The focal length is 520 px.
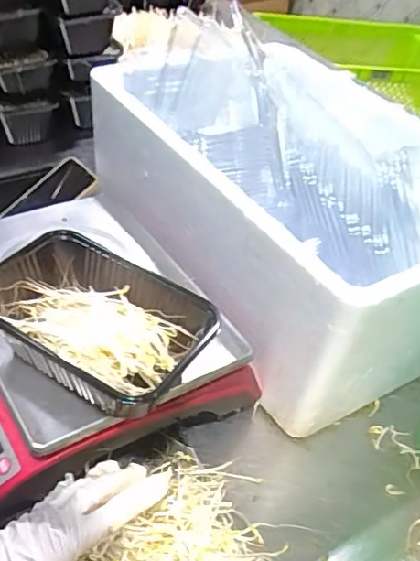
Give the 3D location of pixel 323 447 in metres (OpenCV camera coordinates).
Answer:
(0.122, 0.185, 0.541)

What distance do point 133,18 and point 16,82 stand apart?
1.684 feet

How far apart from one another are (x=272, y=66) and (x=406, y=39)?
1.454m

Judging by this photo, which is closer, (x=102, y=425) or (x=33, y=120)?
(x=102, y=425)

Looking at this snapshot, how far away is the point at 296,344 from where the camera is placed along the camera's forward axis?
0.495 meters

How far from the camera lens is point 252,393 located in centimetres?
53.4

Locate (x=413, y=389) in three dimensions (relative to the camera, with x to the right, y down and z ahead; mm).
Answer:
(245, 138, 624)

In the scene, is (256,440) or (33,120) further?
(33,120)

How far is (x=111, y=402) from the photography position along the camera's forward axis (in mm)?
403

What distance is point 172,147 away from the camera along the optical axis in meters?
0.586

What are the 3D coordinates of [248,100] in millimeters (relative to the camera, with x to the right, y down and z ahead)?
(52, -239, 809)

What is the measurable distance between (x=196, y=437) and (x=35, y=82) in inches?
27.66

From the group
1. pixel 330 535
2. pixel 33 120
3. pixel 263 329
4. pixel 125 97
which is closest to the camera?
pixel 330 535

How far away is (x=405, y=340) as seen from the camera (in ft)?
1.715

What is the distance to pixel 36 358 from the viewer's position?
43.0 cm

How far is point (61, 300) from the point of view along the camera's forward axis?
459mm

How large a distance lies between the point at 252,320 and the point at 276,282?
0.072 meters

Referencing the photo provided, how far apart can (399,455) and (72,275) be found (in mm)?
384

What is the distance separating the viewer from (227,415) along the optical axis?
559 millimetres

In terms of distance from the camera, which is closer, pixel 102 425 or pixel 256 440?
pixel 102 425

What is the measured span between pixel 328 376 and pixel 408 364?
15.0 centimetres

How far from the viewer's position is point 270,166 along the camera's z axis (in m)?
0.689

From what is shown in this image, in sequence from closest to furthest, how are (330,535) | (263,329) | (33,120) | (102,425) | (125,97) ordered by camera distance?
(102,425) → (330,535) → (263,329) → (125,97) → (33,120)
